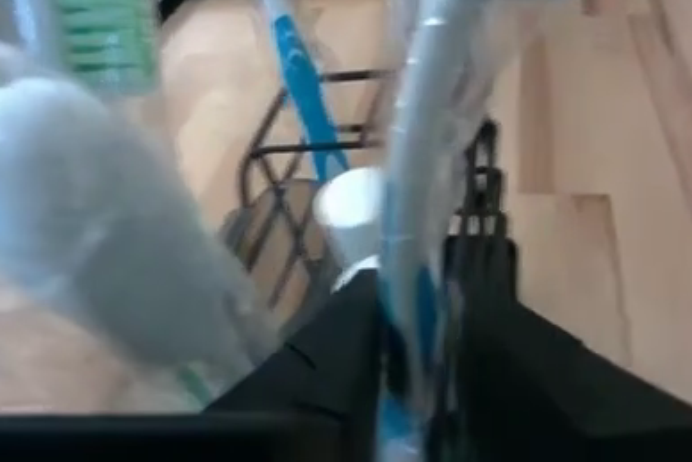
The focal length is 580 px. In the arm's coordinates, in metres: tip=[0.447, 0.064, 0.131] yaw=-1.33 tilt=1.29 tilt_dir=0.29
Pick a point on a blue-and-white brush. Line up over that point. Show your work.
Blue-and-white brush: pixel (416, 136)
Going straight down, the gripper lands at: (416, 295)
Error right in the picture ≈ 0.004 m
Error up in the picture ≈ -0.006 m (as if seen from straight overhead; perspective puts the point's pixel above the landing spot)
Picture right, in the arm's axes = (cos(yaw), sin(yaw)) = (cos(-1.33), sin(-1.33)) = (0.238, -0.971)
Picture up, in the arm's axes = (-sin(yaw), cos(yaw)) = (0.971, 0.238)
Move = error right · picture right + error up · picture up = 0.004 · (0.238, -0.971) + (-0.006) · (0.971, 0.238) = (-0.005, -0.005) m
New position = tip + move = (0.447, 0.064) + (-0.005, -0.005) = (0.442, 0.059) m
Length of the move = √((-0.005)² + (-0.005)²) = 0.007 m
Already lined up (within 0.02 m)? 0.007 < 0.02, so yes
